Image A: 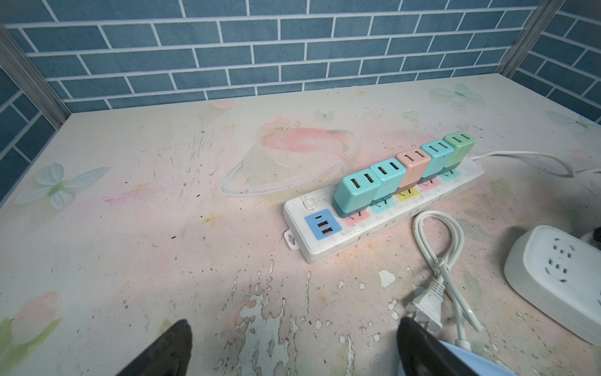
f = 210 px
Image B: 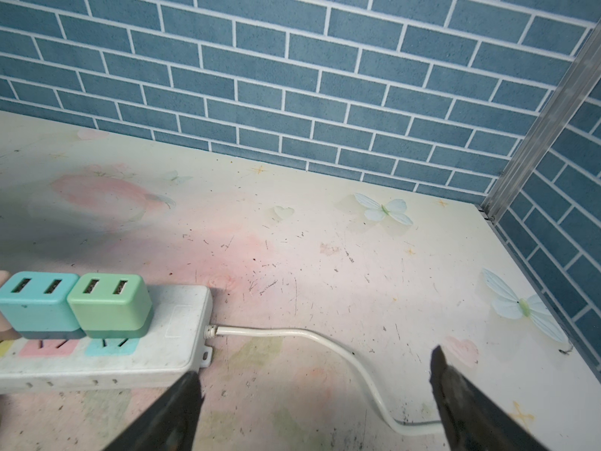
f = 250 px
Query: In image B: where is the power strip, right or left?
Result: left
